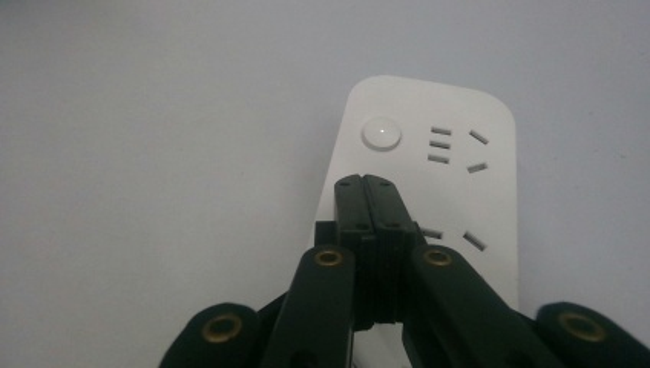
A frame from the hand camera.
Measured in 3D, the distance from the power strip at (459,177) to pixel (518,120) is 8.1 cm.
As far as I can tell, pixel (354,129) is 12.9 cm from the camera.
The power strip at (459,177) sits 11.8 cm from the camera.
The distance from the camera to pixel (408,37) is 19.9 cm.
